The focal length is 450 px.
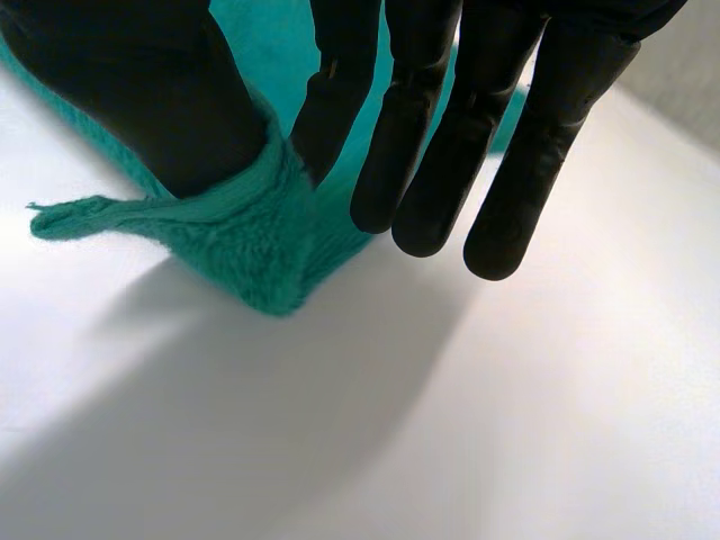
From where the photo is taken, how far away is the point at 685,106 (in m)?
0.545

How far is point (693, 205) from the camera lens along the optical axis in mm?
454

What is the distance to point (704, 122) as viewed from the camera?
54.3 centimetres

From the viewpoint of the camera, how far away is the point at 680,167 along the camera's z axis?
1.634 feet

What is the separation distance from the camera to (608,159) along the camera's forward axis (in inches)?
17.63

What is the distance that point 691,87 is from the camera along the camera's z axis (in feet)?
1.752

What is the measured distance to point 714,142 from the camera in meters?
0.547

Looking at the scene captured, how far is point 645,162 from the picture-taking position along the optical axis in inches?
18.61
